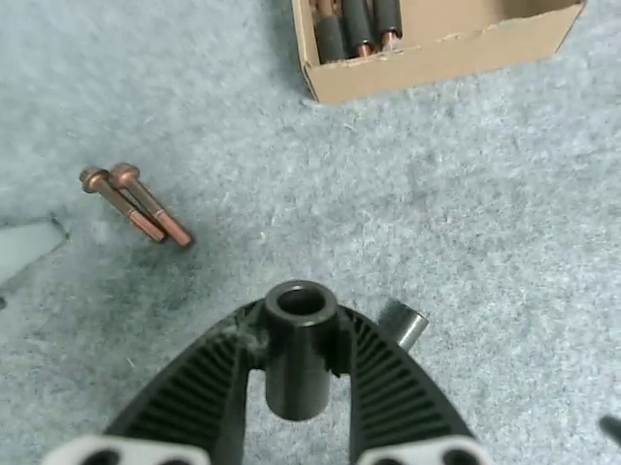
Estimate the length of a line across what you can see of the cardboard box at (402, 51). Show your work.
Real size ≈ 16.3 cm
Edges: (298, 51), (555, 51)
Size in pixels = 555 - 298 = 257 px
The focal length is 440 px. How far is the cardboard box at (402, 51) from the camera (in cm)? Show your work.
Distance from the camera = focal length * real size / size in pixels = 440 * 16.3 / 257 = 27.9 cm
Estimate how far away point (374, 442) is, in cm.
8.1
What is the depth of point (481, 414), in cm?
24.2
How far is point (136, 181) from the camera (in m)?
0.291
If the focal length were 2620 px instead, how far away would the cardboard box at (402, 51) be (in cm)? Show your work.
Distance from the camera = focal length * real size / size in pixels = 2620 * 16.3 / 257 = 166.2 cm
